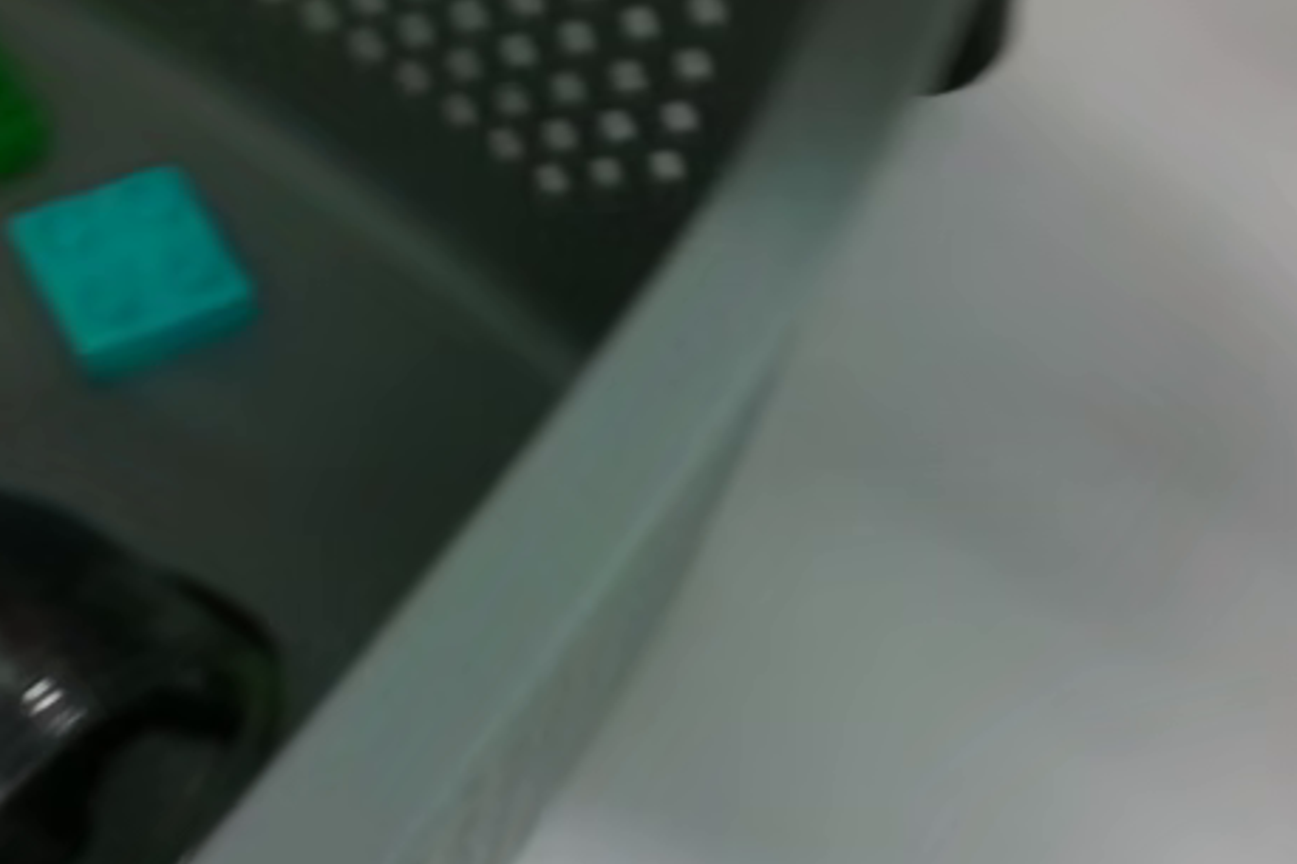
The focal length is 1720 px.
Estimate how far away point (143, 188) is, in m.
0.300
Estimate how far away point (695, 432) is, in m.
0.123
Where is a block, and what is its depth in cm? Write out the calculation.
Pixel: (140, 281)
Endpoints: (97, 191), (179, 356)
Span in pixels = √((179 − 97)² + (356 − 191)²) = 184 px
Physical span ≈ 3.3 cm
Depth = focal length × physical span ÷ span in pixels = 1720 × 3.3 ÷ 184 = 30.8 cm
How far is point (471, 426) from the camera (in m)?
0.296
